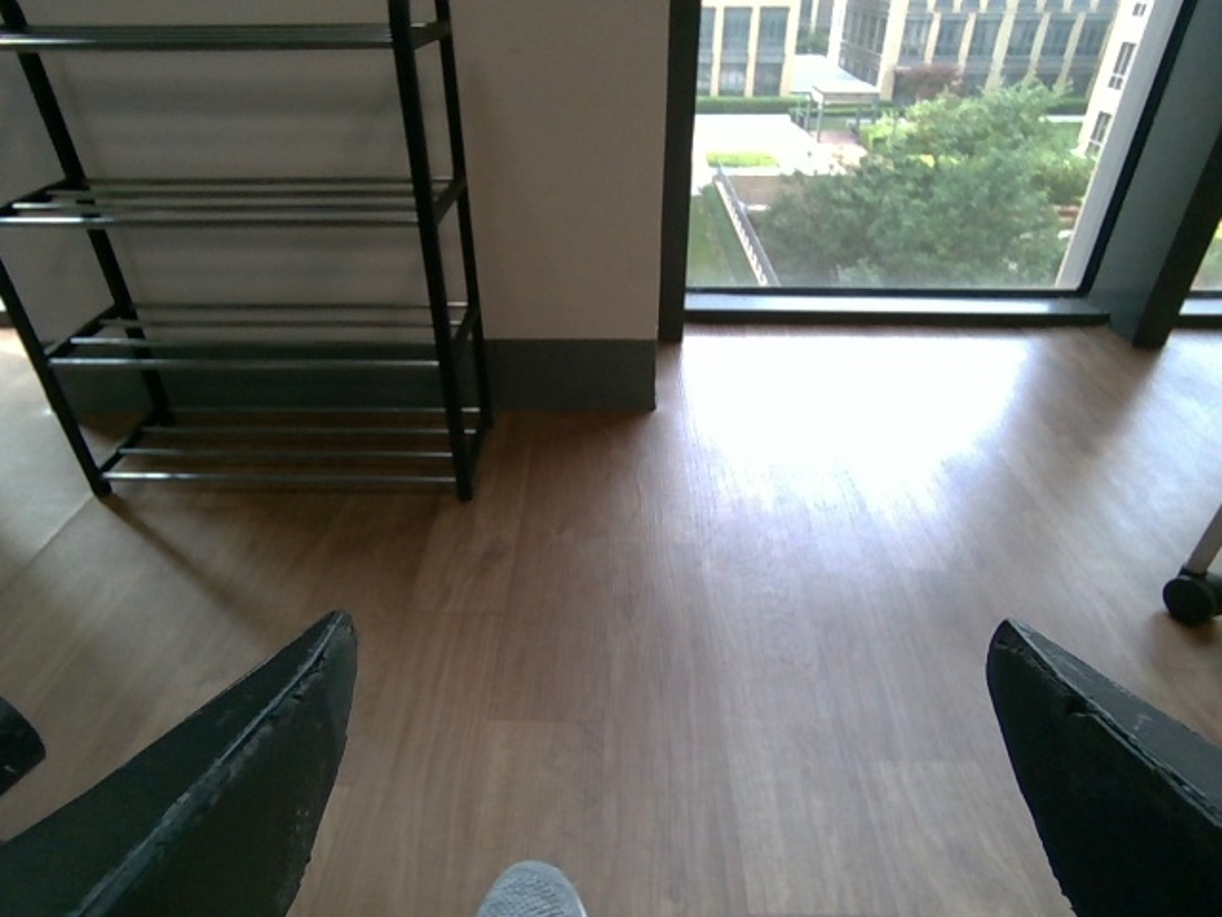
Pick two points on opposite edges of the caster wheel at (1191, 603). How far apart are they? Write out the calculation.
Physical size ≈ 5.3 cm
Endpoints: (1191, 575), (1191, 625)
Size in the image = 625 - 575 = 50 px
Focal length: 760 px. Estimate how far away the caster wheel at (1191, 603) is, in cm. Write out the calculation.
Distance = focal length * physical size / size in the image = 760 * 5.3 / 50 = 80.6 cm
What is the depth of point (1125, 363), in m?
1.347
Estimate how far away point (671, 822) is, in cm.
62.3
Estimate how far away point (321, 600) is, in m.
0.834
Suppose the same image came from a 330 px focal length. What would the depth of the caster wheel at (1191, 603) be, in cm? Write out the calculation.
Distance = focal length * physical size / size in the image = 330 * 5.3 / 50 = 35.0 cm
